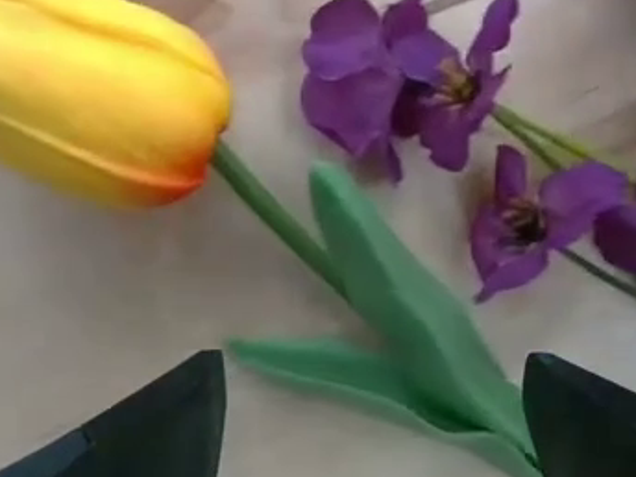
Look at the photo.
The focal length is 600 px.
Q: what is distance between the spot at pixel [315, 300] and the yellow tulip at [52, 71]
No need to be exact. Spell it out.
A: Six centimetres
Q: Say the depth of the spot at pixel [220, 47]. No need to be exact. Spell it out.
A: Eleven centimetres
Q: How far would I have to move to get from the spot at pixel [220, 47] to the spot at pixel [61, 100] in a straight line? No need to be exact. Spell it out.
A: Four centimetres
